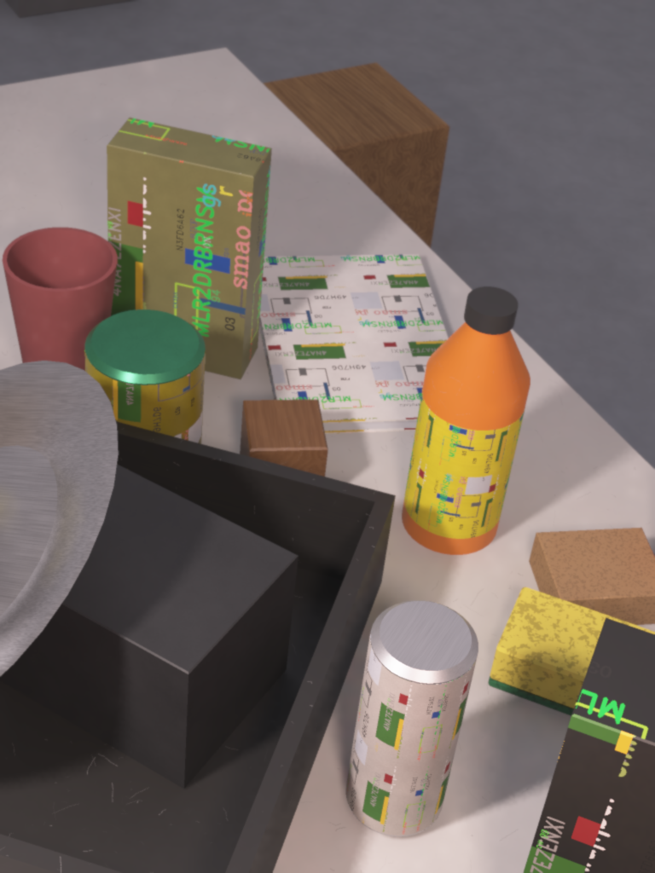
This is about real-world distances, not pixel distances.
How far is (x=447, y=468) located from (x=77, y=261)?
30.3 centimetres

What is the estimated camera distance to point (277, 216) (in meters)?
1.234

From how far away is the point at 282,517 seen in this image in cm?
90.1

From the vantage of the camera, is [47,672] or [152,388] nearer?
[47,672]

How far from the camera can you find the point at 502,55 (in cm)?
305.4

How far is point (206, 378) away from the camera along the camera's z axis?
1.063m

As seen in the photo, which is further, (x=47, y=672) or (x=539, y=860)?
(x=47, y=672)

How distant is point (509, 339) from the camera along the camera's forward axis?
86.8 centimetres

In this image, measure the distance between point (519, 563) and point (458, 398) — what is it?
0.454 feet

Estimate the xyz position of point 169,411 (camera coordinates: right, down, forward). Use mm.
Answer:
(-97, -15, 906)

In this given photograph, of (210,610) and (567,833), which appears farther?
(210,610)

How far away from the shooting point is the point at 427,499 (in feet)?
3.044

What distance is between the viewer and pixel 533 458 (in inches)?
40.49

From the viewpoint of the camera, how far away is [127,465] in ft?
2.992

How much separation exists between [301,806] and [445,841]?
79 millimetres

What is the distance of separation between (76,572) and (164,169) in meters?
0.363

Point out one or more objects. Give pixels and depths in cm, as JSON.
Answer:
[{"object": "cup", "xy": [59, 311], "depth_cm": 96.0}, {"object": "box", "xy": [190, 233], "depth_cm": 99.6}]

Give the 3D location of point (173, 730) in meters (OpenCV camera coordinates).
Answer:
(-0.080, 0.152, 0.766)
